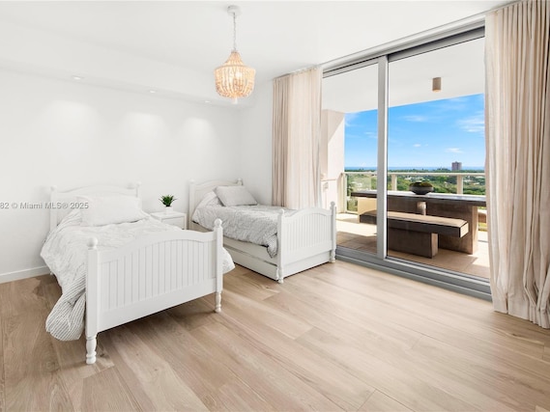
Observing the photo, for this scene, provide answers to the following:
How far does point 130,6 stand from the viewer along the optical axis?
2571mm

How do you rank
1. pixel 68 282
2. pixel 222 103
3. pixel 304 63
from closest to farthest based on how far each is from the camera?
1. pixel 68 282
2. pixel 304 63
3. pixel 222 103

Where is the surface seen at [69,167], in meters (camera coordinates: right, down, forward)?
(-2.38, -0.45, 3.58)

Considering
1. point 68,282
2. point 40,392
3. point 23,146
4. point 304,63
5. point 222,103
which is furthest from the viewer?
point 222,103

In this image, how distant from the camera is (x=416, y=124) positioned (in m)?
3.45

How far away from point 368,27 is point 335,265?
2.59 meters

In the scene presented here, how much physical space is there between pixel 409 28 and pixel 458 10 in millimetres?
431

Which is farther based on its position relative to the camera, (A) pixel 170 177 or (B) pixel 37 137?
(A) pixel 170 177

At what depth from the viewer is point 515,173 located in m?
2.51

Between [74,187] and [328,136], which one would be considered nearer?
[74,187]

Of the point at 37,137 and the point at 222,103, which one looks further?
the point at 222,103

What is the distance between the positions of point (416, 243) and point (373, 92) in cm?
188

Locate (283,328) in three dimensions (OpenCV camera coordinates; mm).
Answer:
(67, 935, 2367)

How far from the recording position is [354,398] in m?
1.65

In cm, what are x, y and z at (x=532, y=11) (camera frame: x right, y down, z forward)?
(196, -149, 238)

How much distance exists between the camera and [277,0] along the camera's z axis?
2.49 metres

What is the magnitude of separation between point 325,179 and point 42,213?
3.46m

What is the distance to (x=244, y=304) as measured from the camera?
9.15 feet

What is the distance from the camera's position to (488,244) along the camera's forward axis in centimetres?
271

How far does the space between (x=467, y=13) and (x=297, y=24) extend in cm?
146

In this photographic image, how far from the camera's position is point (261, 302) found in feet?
9.28

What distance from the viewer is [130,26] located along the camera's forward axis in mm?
2926

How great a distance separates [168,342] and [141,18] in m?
2.75
